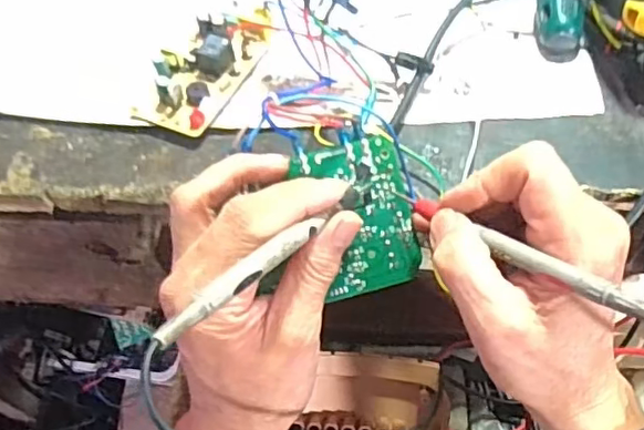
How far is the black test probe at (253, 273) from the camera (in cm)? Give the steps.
Edge pixels: (151, 343), (366, 186)
Physical size ≈ 11.5 cm
Size in pixels = sqrt((366 - 151)^2 + (343 - 186)^2) = 266 px
Focal length ≈ 640 px
Distance = focal length * physical size / size in pixels = 640 * 11.5 / 266 = 27.7 cm
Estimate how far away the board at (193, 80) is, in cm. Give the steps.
Edge pixels: (266, 6), (167, 131)
Physical size ≈ 9.6 cm
Size in pixels = sqrt((266 - 167)^2 + (131 - 6)^2) = 159 px
Distance = focal length * physical size / size in pixels = 640 * 9.6 / 159 = 38.6 cm
